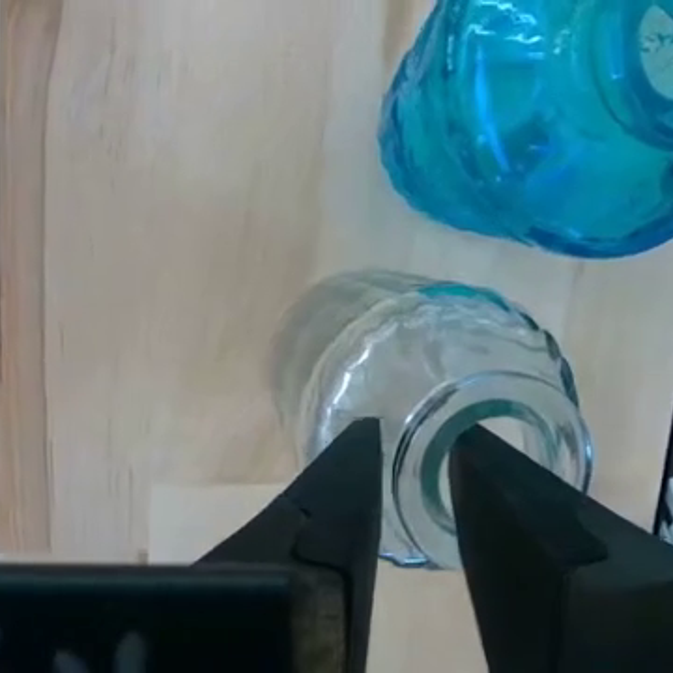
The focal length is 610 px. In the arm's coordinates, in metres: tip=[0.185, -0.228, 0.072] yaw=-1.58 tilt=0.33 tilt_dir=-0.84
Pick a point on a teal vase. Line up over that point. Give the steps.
Teal vase: pixel (580, 114)
Where the gripper would land: (422, 447)
Error right in the image ≈ 0.028 m
Error up in the image ≈ 0.058 m
Image right, in the arm's axes = (cos(yaw), sin(yaw)) = (cos(-1.58), sin(-1.58)) = (-0.009, -1.000)
Image up, in the arm's axes = (-sin(yaw), cos(yaw)) = (1.000, -0.009)
Move = error right × image right + error up × image up = 0.028 × (-0.009, -1.000) + 0.058 × (1.000, -0.009) = (0.058, -0.029) m
Goal = tip + move = (0.185, -0.228) + (0.058, -0.029) = (0.243, -0.257) m
Distance to move = √(0.058² + (-0.029)²) = 0.065 m
Lined up before moving (within 0.02 m)? 0.065 ≥ 0.02, so no
